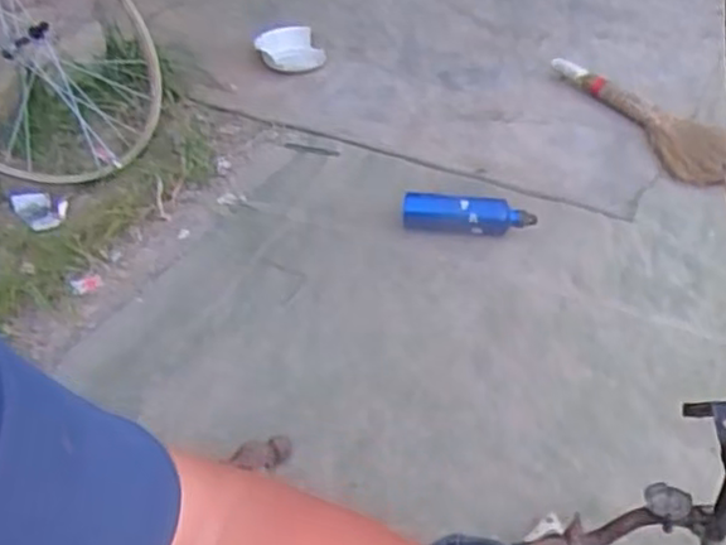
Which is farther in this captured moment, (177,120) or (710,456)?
(177,120)

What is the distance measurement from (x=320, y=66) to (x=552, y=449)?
1.226 m

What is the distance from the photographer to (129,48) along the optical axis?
6.549 feet

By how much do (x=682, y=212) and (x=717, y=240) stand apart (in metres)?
0.085

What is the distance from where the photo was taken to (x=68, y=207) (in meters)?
1.645

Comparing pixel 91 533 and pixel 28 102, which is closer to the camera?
pixel 91 533

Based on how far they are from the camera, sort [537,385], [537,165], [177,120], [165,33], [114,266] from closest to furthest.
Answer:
[537,385], [114,266], [537,165], [177,120], [165,33]

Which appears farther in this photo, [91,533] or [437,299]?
[437,299]

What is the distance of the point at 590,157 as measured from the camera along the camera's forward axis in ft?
5.694

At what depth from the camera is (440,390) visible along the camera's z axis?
1.316m

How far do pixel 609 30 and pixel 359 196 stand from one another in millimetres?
943

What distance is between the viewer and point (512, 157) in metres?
1.769

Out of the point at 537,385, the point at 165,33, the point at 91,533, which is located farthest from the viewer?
the point at 165,33

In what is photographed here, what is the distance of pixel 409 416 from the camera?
49.41 inches

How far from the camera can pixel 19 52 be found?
67.76 inches

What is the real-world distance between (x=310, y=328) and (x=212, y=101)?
2.728 feet

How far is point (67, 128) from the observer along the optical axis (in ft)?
5.861

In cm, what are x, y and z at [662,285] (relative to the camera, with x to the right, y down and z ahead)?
(52.4, 2.4, 141.3)

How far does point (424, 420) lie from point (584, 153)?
799mm

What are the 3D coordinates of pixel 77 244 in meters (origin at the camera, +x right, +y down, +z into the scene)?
(-0.492, -0.051, 1.500)

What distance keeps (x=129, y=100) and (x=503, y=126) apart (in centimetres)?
83.4

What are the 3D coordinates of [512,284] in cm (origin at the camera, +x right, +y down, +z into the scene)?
(26.6, 2.1, 146.0)

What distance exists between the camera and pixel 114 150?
1.802m
